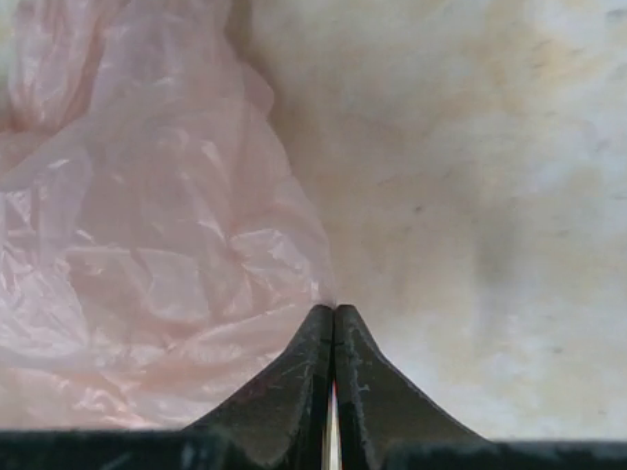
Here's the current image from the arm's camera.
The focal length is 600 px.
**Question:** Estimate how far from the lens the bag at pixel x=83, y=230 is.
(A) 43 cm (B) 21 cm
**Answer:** B

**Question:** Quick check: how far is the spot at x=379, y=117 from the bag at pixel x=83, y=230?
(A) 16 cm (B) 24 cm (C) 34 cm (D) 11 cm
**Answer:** D

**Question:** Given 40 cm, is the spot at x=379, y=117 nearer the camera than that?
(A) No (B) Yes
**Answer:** B

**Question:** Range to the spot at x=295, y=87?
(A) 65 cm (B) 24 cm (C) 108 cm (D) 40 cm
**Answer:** B

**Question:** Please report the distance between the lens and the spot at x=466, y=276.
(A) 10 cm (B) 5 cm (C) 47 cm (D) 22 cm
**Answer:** D

